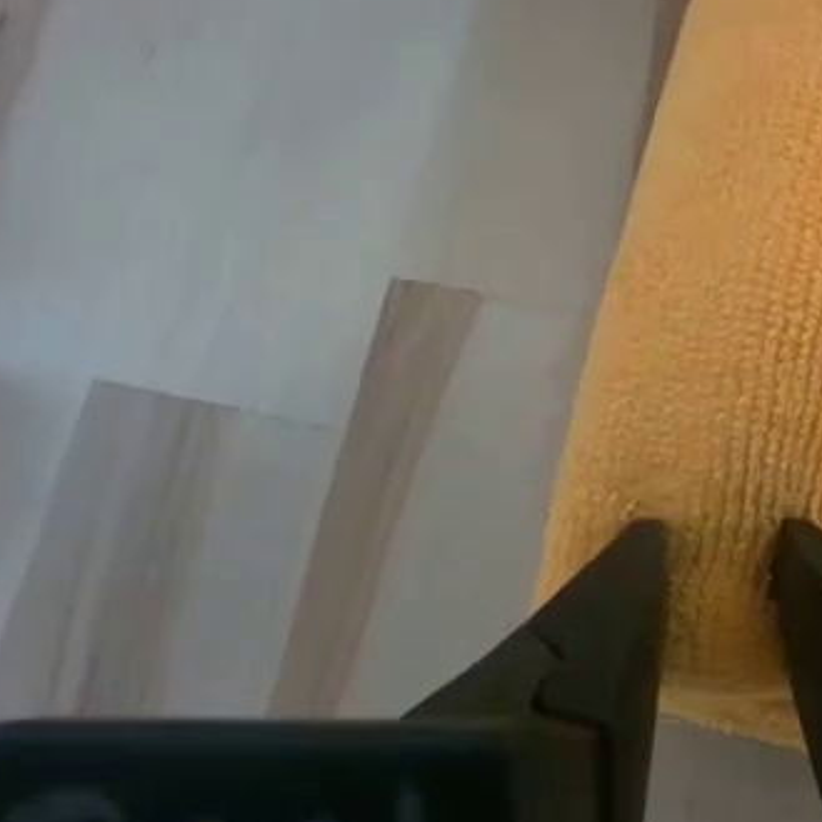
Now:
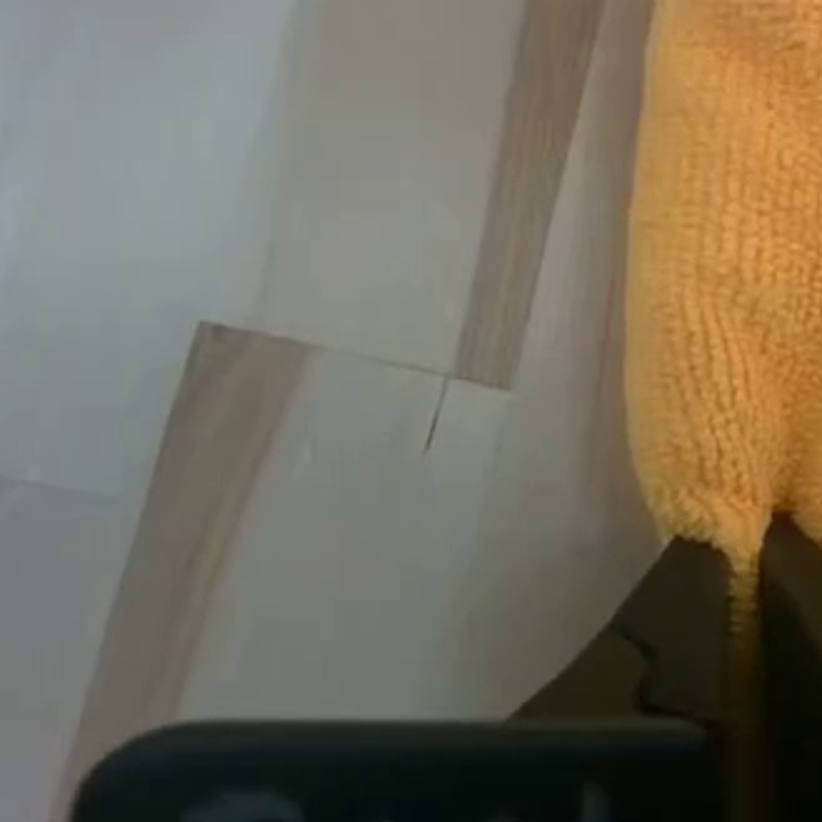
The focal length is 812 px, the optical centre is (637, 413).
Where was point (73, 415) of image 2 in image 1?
[294, 358]
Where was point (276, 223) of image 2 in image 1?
[452, 198]
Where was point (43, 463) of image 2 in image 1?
[270, 397]
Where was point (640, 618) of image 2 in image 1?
on the gripper
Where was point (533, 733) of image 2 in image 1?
on the gripper
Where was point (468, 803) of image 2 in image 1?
on the gripper
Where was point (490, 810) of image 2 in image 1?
on the gripper
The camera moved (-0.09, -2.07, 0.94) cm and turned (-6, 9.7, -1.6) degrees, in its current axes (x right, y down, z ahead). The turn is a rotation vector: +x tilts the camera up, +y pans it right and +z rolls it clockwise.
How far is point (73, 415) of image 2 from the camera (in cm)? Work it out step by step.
Match in image 1: (294, 358)
Lens distortion: small
Without the rotation = (294, 358) rotated by (6, -9.7, 1.6) degrees = (114, 249)
Shift in y = 249 - 415 = -166 px
Pixels from centre = 249 - 413 = -164 px
Depth = (focal length * move down - pixels from centre * move ahead) / shift = (812 * (-2.07) - (-164) * 0.94) / (-166) = (-1680.84 - (-154.16)) / (-166) = -1526.68 / (-166) = 9.2 cm
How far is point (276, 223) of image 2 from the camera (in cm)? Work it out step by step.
Match in image 1: (452, 198)
Lens distortion: small
Without the rotation = (452, 198) rotated by (6, -9.7, 1.6) degrees = (298, 81)
Shift in y = 81 - 223 = -142 px
Pixels from centre = 81 - 413 = -332 px
Depth = (focal length * move down - pixels from centre * move ahead) / shift = (812 * (-2.07) - (-332) * 0.94) / (-142) = (-1680.84 - (-312.08)) / (-142) = -1368.76 / (-142) = 9.6 cm
